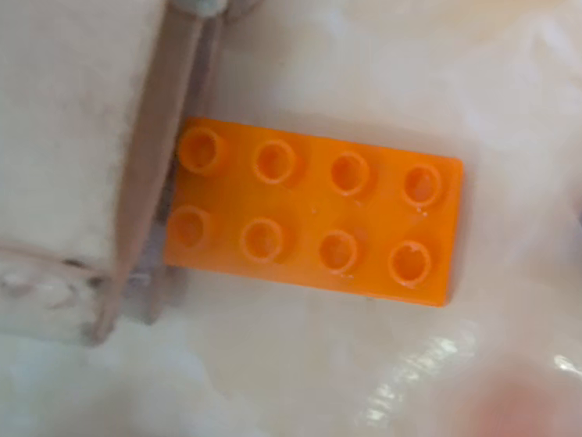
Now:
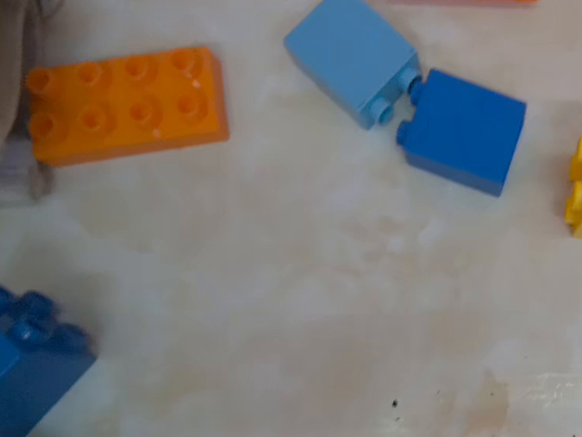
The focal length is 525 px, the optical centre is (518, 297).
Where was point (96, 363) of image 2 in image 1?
out of view
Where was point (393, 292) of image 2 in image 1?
out of view
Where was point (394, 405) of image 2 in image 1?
out of view
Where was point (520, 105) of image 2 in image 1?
out of view
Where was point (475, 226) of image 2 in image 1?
out of view
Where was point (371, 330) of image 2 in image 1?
out of view
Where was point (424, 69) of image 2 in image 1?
out of view
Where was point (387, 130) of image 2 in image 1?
out of view
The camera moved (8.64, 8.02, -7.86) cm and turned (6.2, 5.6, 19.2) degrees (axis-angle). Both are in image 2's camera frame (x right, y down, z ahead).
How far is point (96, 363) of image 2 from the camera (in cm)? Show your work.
In image 1: out of view, so can't triangulate
Depth by eye ~ 18.8 cm
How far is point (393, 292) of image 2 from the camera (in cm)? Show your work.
In image 1: out of view, so can't triangulate
Depth by eye ~ 19.9 cm
